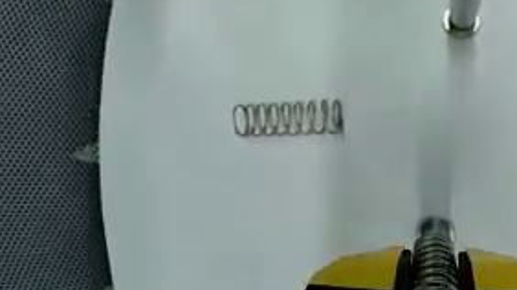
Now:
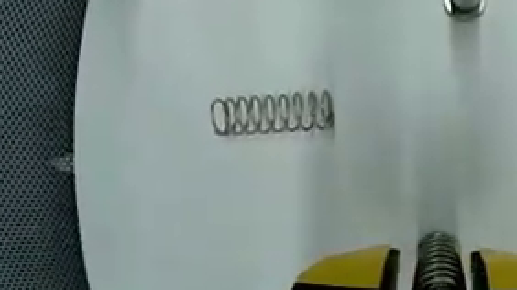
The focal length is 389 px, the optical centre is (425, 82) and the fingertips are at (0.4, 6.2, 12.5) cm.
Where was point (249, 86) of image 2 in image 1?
[268, 92]
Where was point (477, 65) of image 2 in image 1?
[475, 77]
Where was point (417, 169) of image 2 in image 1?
[420, 173]
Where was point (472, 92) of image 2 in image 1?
[470, 102]
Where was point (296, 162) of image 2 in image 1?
[310, 163]
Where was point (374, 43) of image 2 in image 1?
[381, 55]
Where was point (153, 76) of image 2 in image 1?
[177, 80]
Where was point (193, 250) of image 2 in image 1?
[214, 242]
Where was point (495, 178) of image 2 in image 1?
[493, 183]
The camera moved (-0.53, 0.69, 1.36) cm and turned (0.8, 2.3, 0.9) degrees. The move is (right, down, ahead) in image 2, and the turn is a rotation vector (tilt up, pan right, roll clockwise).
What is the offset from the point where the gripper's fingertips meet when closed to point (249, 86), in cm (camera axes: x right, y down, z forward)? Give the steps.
Same point in image 1: (268, 92)
Lens distortion: too large to triangulate
Estimated depth ≈ 15.6 cm
Right of the camera ≈ -7.6 cm
Down from the camera ≈ 0.2 cm
From the fingertips = (right, down, depth) − fingertips = (-7.6, 0.2, 15.6) − (0.4, 6.2, 12.5) = (-8.0, -6.0, 3.1) cm
Between the fingers? no
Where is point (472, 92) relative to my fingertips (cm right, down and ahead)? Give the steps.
Same point in image 1: (470, 102)
Lens distortion: small
Corrected for the turn = (470, 102) rotated by (-0.8, -2.3, -0.9) degrees = (455, 107)
Disparity in x = 455 − 472 = -17 px
Pixels from centre = 455 − 425 = 30 px
Depth = (focal length × move right − pixels from centre × move ahead) / disparity = (389 × (-0.53) − 30 × 1.36) / (-17) = (-206.17 − 40.8) / (-17) = -246.97 / (-17) = 14.5 cm
Right of the camera = (x − centre x) × depth / focal length = (472 − 425) × 14.5 / 389 = 1.8 cm
Down from the camera = (y − centre y) × depth / focal length = (92 − 82) × 14.5 / 389 = 0.4 cm
From the fingertips = (right, down, depth) − fingertips = (1.8, 0.4, 14.5) − (0.4, 6.2, 12.5) = (1.4, -5.8, 2.0) cm
Between the fingers? no
